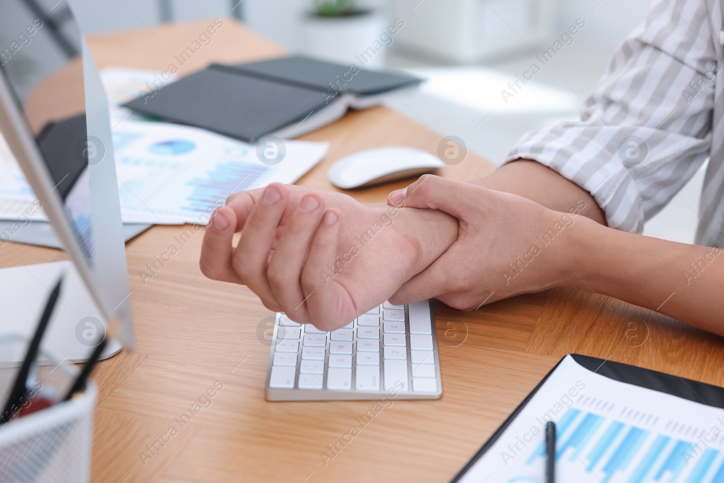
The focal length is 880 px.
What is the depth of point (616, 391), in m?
0.61
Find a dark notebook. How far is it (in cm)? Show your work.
Pixel: (268, 98)
Endpoints: (126, 106), (418, 83)
Apparent size = √((418 - 126)² + (106 - 83)²) = 293 px
True size ≈ 34.3 cm
Distance = focal length × true size / apparent size = 880 × 34.3 / 293 = 103.0 cm
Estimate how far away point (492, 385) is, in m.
0.62
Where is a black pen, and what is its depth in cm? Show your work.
Pixel: (90, 364)
Endpoints: (66, 400), (114, 323)
Apparent size = √((114 - 66)² + (400 - 323)²) = 91 px
True size ≈ 5.2 cm
Distance = focal length × true size / apparent size = 880 × 5.2 / 91 = 50.3 cm
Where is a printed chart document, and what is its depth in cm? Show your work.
Pixel: (194, 170)
Endpoints: (117, 174), (326, 153)
Apparent size = √((326 - 117)² + (174 - 153)²) = 210 px
True size ≈ 21.3 cm
Distance = focal length × true size / apparent size = 880 × 21.3 / 210 = 89.3 cm
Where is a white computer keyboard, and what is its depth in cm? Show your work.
Pixel: (357, 357)
Endpoints: (267, 369), (436, 348)
Apparent size = √((436 - 267)² + (369 - 348)²) = 170 px
True size ≈ 12.4 cm
Distance = focal length × true size / apparent size = 880 × 12.4 / 170 = 64.2 cm
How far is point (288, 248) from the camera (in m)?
0.61
